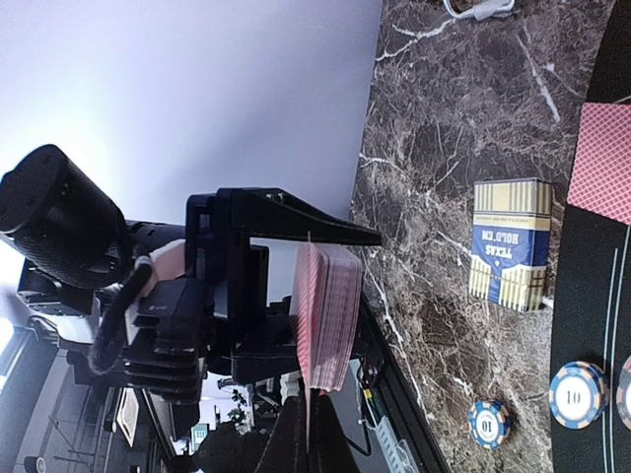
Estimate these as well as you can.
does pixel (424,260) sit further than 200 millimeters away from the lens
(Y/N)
Y
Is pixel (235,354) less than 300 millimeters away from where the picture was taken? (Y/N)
Y
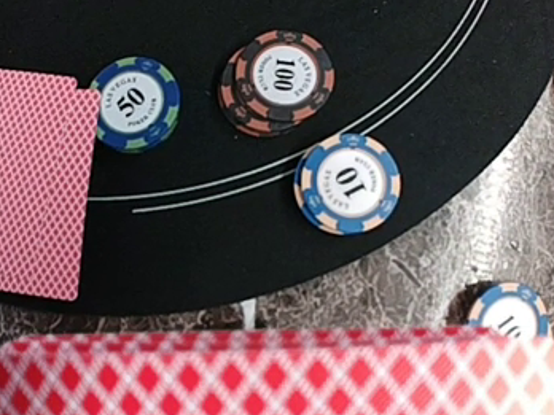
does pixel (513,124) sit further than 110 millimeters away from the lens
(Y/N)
Y
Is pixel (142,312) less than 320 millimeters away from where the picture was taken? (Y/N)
Y
